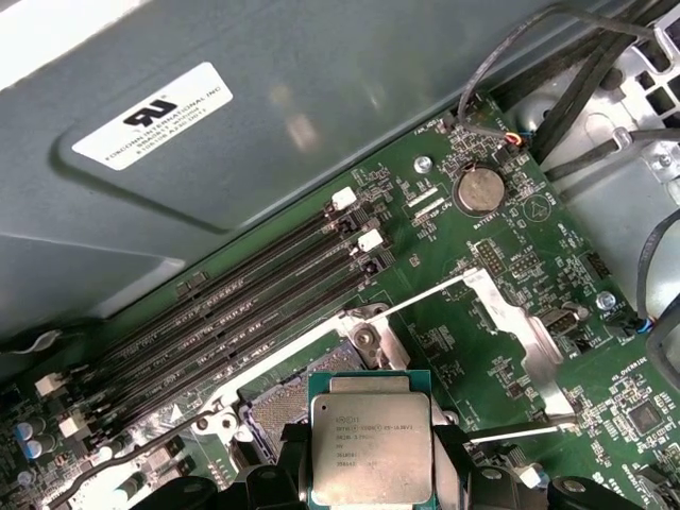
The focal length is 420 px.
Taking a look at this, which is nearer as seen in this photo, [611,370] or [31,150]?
[31,150]

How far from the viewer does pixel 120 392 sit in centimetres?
18.9

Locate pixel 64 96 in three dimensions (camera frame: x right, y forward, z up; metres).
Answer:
(-0.042, 0.064, 0.025)

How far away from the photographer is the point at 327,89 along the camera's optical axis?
0.114 metres

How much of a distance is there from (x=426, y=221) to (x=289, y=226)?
6.2cm

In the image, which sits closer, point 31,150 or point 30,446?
point 31,150

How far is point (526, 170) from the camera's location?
18.9cm

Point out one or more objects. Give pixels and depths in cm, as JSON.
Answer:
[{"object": "grey case wall", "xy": [319, 138], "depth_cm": 14.4}, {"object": "coin batt", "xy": [480, 190], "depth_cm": 18.3}, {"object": "green mobo", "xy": [612, 360], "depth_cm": 18.3}]

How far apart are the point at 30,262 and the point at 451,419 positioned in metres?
0.165

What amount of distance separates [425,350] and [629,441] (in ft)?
0.318

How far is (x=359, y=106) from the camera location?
0.454 ft

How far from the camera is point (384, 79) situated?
0.129 m

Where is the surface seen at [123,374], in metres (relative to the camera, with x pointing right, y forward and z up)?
(-0.099, 0.190, -0.052)

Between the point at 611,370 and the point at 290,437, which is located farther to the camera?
the point at 611,370

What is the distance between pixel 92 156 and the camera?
8.2 cm

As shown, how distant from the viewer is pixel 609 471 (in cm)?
18.1

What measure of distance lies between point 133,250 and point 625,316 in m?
0.199

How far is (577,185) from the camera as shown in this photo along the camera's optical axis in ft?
0.661
